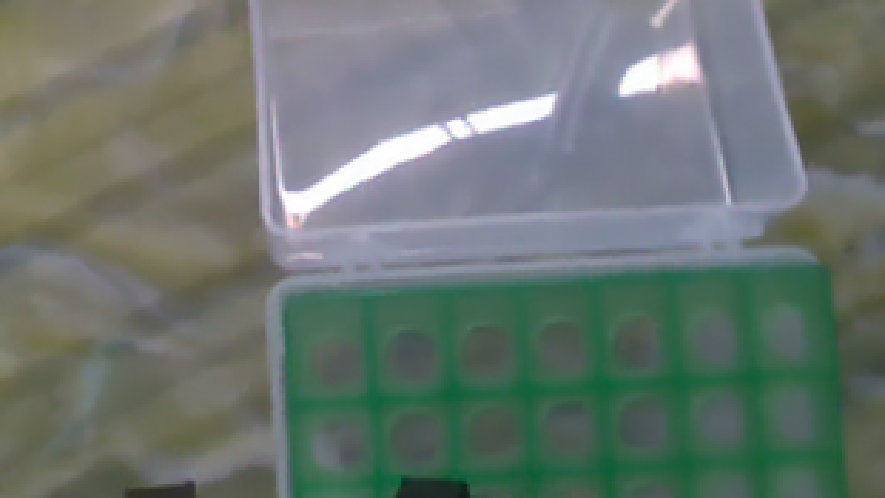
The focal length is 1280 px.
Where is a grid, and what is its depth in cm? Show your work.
Pixel: (624, 394)
Edge pixels: (291, 475), (843, 456)
Span in the image = √((843 - 291)² + (475 - 456)²) = 552 px
Physical span ≈ 12.0 cm
Depth = focal length · physical span / span in the image = 1280 · 12.0 / 552 = 27.8 cm
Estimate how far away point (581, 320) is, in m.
0.28
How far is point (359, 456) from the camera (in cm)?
27.7
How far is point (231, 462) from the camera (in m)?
0.41
